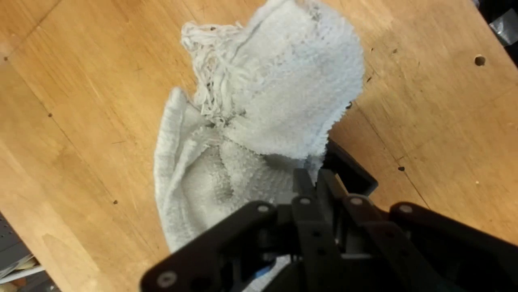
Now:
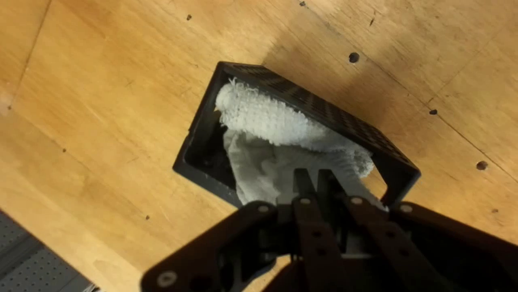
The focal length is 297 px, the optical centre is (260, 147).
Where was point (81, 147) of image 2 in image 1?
[69, 117]
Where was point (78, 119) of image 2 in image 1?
[75, 89]
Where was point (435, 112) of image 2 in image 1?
[403, 169]
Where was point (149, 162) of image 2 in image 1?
[134, 148]
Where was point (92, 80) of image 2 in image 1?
[102, 57]
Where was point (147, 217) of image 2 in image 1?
[115, 202]
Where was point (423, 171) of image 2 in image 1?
hidden
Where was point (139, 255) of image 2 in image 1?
[94, 239]
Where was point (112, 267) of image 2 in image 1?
[61, 244]
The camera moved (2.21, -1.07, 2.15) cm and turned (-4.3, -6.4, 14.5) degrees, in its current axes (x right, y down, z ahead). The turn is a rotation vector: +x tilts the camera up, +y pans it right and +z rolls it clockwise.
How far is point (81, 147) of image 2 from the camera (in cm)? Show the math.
In image 1: (69, 117)
Lens distortion: small
Without the rotation = (69, 117) rotated by (4.3, 6.4, -14.5) degrees = (108, 139)
Shift in x = 108 − 81 = 27 px
Pixels from centre = 108 − 260 = -152 px
Depth = (focal length × move right − pixels from centre × move ahead) ÷ shift = (297 × 2.21 − (-152) × 2.15) ÷ 27 = (656.37 − (-326.8)) ÷ 27 = 983.17 ÷ 27 = 36.4 cm
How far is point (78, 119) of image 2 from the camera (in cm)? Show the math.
In image 1: (75, 89)
Lens distortion: small
Without the rotation = (75, 89) rotated by (4.3, 6.4, -14.5) degrees = (106, 112)
Shift in x = 106 − 78 = 28 px
Pixels from centre = 106 − 260 = -154 px
Depth = (focal length × move right − pixels from centre × move ahead) ÷ shift = (297 × 2.21 − (-154) × 2.15) ÷ 28 = (656.37 − (-331.1)) ÷ 28 = 987.47 ÷ 28 = 35.3 cm
